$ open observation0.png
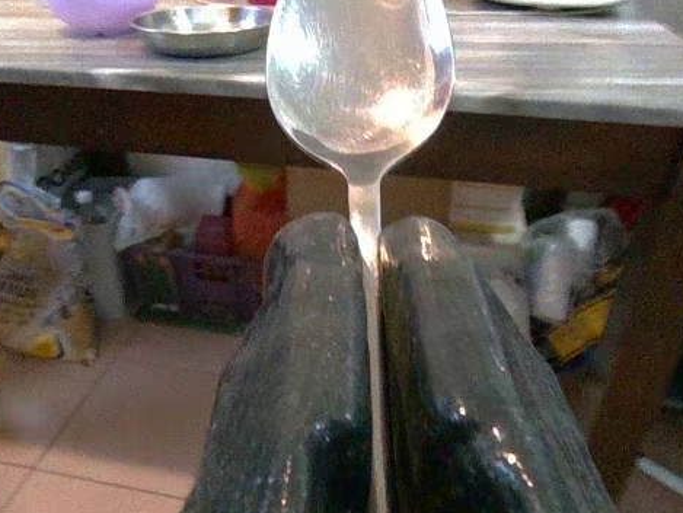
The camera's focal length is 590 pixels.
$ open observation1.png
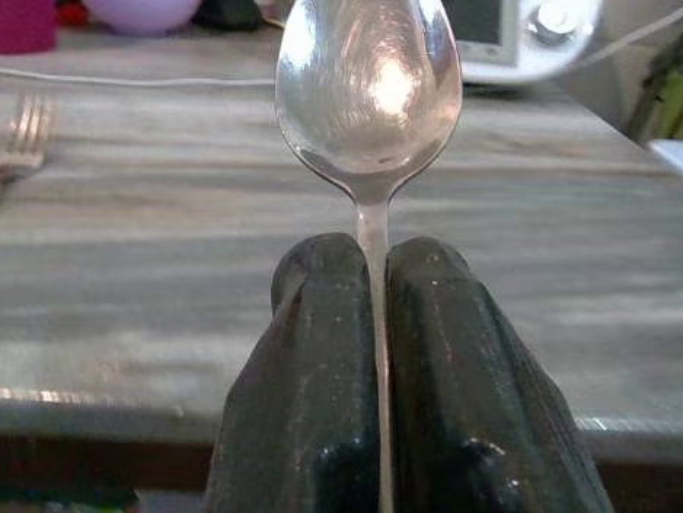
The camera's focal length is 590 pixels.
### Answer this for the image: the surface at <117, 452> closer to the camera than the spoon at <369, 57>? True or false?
False

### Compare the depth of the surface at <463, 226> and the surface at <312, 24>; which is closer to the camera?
The surface at <312, 24>

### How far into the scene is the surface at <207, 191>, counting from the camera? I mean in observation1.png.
32.0 cm

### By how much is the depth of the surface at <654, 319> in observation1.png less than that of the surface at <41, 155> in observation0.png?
94.7 cm

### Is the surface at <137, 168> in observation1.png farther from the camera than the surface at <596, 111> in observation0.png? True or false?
False

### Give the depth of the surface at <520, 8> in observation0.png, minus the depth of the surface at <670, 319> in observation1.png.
56.8 cm

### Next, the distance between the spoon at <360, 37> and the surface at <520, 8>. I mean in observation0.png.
81.9 cm

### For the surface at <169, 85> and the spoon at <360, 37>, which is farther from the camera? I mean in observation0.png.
The surface at <169, 85>

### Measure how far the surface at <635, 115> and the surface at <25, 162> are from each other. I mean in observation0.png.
115.4 cm

